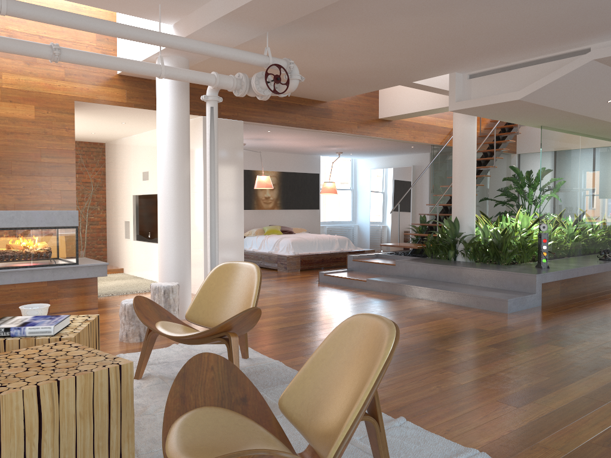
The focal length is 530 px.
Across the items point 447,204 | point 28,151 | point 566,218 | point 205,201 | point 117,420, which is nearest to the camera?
point 117,420

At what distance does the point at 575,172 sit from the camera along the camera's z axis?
8.03 meters

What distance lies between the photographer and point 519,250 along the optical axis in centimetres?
724

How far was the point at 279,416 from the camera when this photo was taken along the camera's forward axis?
2840 millimetres

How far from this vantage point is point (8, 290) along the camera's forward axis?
5.31 metres

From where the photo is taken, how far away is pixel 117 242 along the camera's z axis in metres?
9.07

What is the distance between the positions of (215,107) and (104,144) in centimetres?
532

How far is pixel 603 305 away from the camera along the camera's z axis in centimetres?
613

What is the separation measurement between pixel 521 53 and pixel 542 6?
1.33 m

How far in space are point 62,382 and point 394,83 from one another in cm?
577

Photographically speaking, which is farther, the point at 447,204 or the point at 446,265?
the point at 447,204

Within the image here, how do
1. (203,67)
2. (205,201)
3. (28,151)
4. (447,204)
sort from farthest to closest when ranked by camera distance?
1. (447,204)
2. (205,201)
3. (203,67)
4. (28,151)

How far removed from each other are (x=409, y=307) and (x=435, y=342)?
1.56 meters

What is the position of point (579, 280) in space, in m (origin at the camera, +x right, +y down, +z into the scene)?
(3.79, 0.72, 7.34)

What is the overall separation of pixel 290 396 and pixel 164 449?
53cm

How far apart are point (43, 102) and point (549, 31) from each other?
16.3ft

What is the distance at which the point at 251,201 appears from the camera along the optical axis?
1137 centimetres

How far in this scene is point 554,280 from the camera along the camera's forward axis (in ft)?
20.6

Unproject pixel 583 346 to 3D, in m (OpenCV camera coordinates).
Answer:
(2.27, 0.96, 4.32)

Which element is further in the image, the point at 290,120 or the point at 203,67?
the point at 290,120

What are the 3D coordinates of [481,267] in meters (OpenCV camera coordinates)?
(2.22, 0.49, 6.70)

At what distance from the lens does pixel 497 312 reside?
568 cm

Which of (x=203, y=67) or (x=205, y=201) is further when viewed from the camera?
(x=205, y=201)
